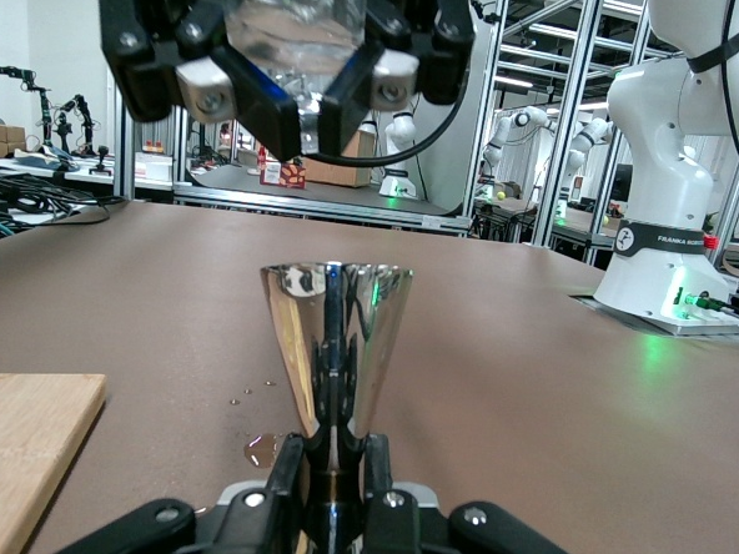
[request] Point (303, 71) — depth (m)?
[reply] 0.209 m
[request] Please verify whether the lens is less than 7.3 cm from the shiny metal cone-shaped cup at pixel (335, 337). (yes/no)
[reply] no
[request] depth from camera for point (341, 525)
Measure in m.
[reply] 0.132 m
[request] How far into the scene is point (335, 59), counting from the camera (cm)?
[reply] 21.0 cm
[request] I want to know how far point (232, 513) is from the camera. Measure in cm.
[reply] 11.1 cm
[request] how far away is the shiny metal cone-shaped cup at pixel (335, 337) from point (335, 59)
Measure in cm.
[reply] 13.9 cm
